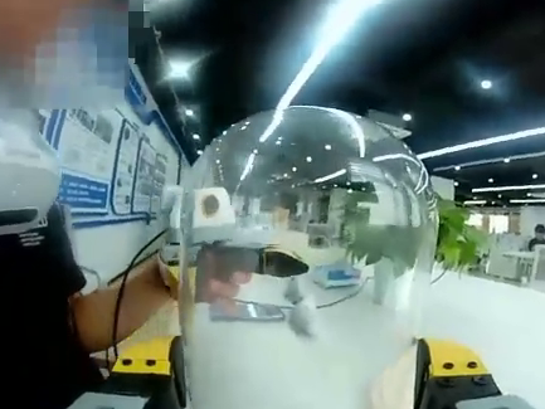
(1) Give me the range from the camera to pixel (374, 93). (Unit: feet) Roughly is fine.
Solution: 10
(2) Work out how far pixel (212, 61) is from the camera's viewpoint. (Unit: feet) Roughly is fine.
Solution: 10
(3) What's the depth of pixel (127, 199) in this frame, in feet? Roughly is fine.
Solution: 10
